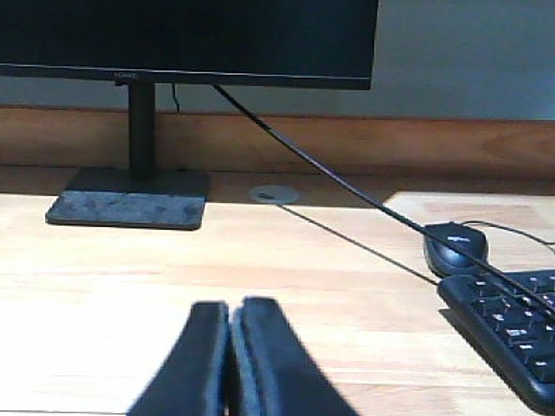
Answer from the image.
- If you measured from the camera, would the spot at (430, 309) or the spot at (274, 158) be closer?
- The spot at (430, 309)
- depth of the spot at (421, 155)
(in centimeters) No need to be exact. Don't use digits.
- One hundred three centimetres
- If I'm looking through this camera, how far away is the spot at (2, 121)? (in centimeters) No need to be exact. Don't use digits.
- Ninety centimetres
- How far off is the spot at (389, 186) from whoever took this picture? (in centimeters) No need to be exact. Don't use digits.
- Ninety-eight centimetres
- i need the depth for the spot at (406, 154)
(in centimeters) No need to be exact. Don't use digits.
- One hundred two centimetres
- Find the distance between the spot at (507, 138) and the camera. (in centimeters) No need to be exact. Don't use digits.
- One hundred three centimetres
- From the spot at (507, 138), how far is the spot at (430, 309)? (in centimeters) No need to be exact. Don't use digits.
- Forty-seven centimetres
